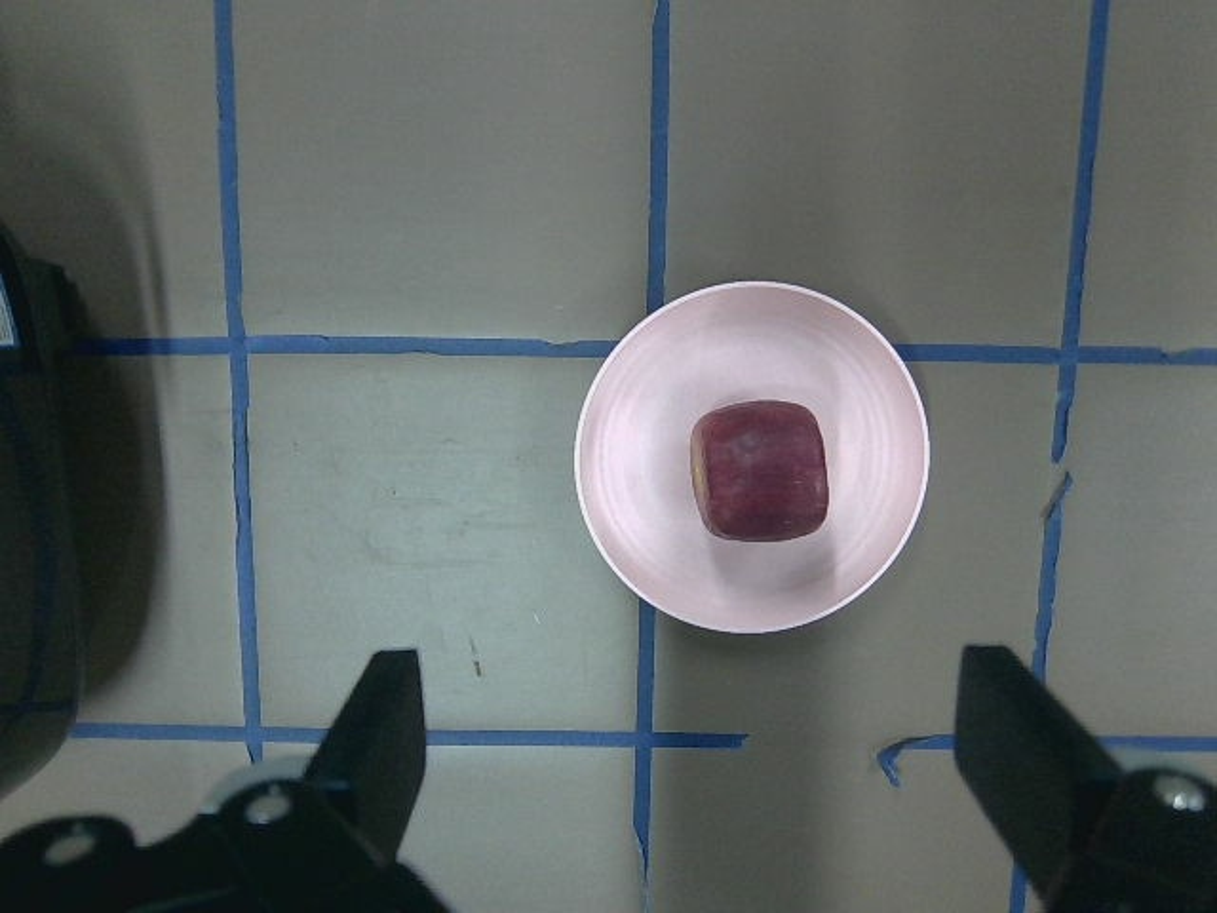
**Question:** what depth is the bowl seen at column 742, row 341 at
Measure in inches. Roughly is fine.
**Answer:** It's about 20 in away.

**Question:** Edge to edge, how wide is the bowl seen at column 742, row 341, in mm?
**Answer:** 195 mm

